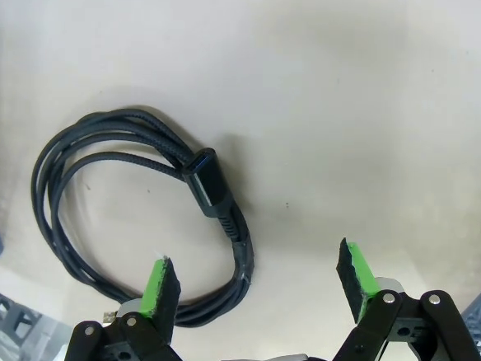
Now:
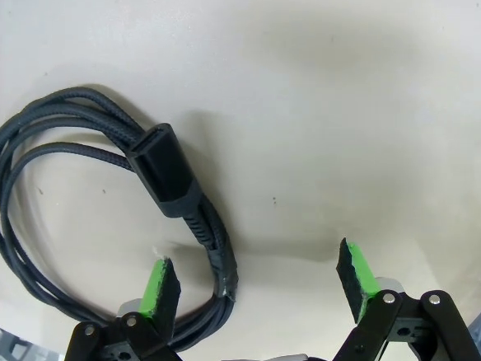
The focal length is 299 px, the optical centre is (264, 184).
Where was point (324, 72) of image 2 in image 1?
[333, 108]
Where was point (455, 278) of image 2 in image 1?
[438, 277]
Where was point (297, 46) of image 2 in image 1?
[313, 88]
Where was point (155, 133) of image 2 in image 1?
[202, 155]
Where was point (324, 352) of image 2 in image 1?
[322, 333]
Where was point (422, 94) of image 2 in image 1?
[411, 127]
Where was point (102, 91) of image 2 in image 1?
[152, 112]
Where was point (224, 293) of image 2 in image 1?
[242, 277]
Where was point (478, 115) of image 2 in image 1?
[460, 144]
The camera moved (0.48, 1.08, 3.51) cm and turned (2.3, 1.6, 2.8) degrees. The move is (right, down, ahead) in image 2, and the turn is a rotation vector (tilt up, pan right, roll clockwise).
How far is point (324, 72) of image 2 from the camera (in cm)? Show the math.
In image 1: (333, 108)
Lens distortion: too large to triangulate
Depth by eye ≈ 11.1 cm
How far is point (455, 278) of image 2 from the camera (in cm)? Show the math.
In image 1: (438, 277)
Lens distortion: too large to triangulate
Depth by eye ≈ 17.9 cm
